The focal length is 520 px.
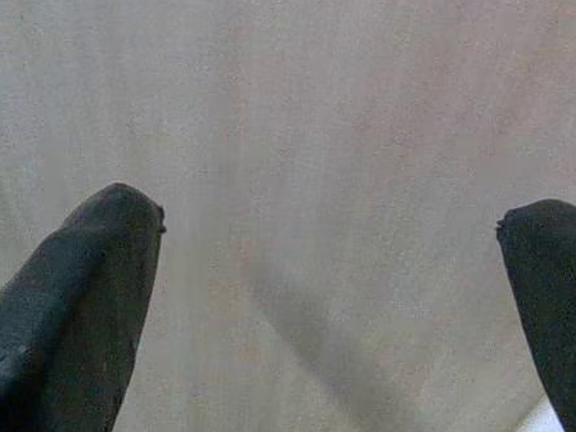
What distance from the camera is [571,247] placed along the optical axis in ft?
0.257

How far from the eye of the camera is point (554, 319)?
8.3 cm

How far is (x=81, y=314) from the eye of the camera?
6.4 cm

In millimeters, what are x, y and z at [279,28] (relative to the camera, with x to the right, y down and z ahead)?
(-3, -62, 170)

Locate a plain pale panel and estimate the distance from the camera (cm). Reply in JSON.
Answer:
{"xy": [331, 45], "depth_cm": 16.7}

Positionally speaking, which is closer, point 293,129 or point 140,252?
point 140,252

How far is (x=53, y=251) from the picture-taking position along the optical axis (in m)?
0.071

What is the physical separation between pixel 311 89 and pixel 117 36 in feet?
0.260

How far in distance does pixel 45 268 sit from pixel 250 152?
143 millimetres

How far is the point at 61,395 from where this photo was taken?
62mm

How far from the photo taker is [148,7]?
0.184m

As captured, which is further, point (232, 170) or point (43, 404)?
point (232, 170)

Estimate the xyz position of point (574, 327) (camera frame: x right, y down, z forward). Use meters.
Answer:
(0.042, 0.016, 0.077)

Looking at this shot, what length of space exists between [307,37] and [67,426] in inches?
5.41

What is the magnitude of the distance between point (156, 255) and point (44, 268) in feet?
0.118

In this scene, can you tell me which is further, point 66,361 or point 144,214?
point 144,214

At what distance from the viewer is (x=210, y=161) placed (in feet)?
0.705

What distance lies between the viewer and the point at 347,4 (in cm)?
15.7
